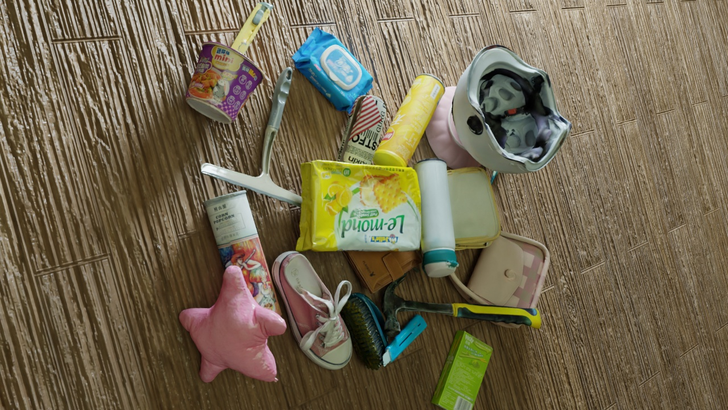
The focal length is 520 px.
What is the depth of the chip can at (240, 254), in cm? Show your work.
Edges: (243, 190), (280, 315)
True span across the view ≈ 21.3 cm
Span in pixels = sqrt((280 - 243)^2 + (315 - 190)^2) = 130 px
Distance = focal length * true span / span in pixels = 520 * 21.3 / 130 = 85.2 cm
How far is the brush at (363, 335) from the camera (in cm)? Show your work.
Edges: (352, 293), (380, 367)
True span across the view ≈ 14.5 cm
Span in pixels = sqrt((380 - 352)^2 + (367 - 293)^2) = 79 px
Distance = focal length * true span / span in pixels = 520 * 14.5 / 79 = 95.4 cm
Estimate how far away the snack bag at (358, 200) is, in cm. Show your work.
Edges: (300, 206), (420, 206)
True span across the view ≈ 21.7 cm
Span in pixels = 420 - 300 = 120 px
Distance = focal length * true span / span in pixels = 520 * 21.7 / 120 = 94.0 cm
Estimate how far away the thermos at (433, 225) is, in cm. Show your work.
Edges: (428, 159), (442, 277)
True span across the view ≈ 22.9 cm
Span in pixels = sqrt((442 - 428)^2 + (277 - 159)^2) = 119 px
Distance = focal length * true span / span in pixels = 520 * 22.9 / 119 = 100.1 cm
